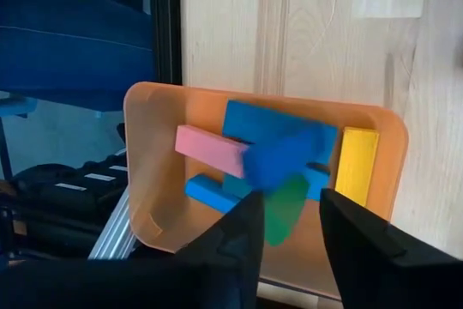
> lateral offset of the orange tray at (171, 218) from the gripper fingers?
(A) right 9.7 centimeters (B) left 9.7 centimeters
B
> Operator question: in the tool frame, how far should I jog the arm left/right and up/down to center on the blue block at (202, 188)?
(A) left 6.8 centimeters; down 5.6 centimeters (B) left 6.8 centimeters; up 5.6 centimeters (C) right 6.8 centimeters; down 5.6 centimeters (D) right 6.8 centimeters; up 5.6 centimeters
A
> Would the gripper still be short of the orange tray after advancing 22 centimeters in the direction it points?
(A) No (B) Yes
A
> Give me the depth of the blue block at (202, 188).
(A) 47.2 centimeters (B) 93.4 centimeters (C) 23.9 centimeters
C
